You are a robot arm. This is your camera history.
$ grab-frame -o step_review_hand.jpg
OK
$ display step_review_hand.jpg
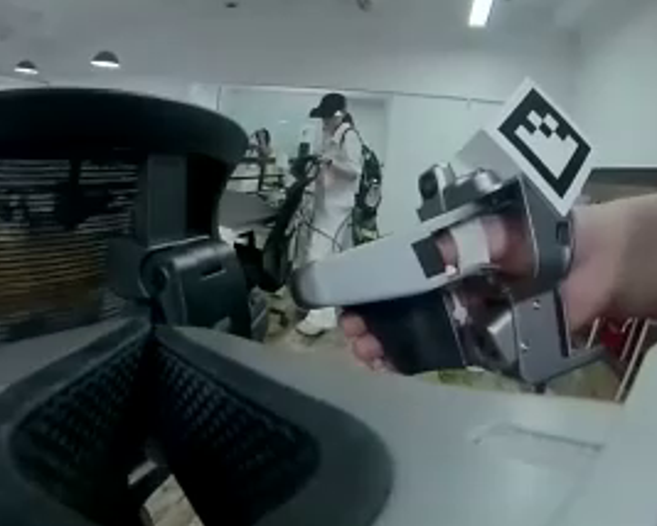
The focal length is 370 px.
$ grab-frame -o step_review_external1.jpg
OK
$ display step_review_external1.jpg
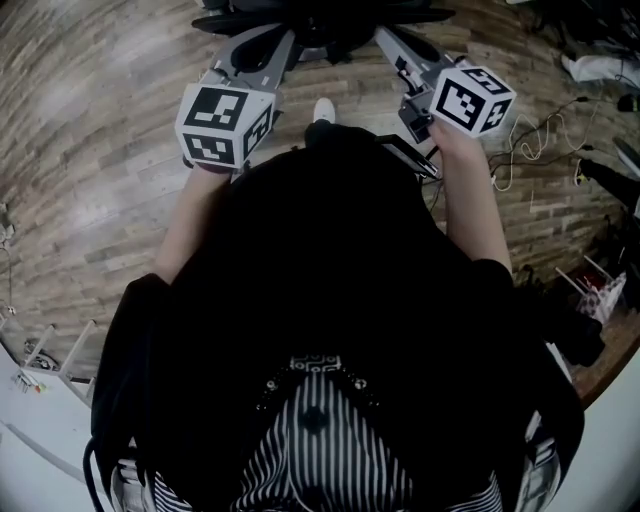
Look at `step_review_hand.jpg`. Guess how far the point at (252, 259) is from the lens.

2.45 m

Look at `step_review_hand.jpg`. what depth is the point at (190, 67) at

5.25 m

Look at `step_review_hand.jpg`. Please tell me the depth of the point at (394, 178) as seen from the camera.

5.87 m

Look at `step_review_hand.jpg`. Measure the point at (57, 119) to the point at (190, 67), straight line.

6.29 m

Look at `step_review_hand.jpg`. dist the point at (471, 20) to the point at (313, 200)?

3.29 m

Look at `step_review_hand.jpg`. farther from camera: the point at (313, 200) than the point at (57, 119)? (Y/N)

Y

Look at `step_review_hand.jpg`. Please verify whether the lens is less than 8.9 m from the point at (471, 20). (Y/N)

Y

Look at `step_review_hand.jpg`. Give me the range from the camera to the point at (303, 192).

2.47 m

